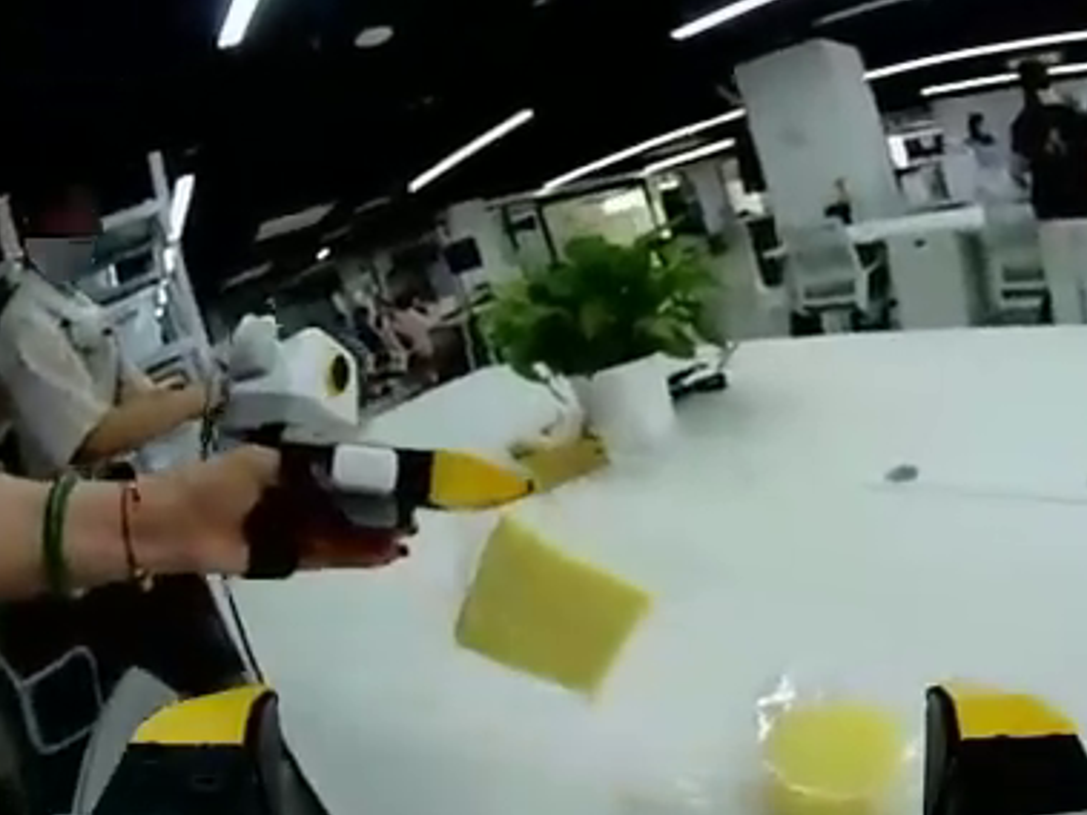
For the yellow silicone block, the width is 8.2 centimeters.
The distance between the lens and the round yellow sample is 26.4 centimeters.
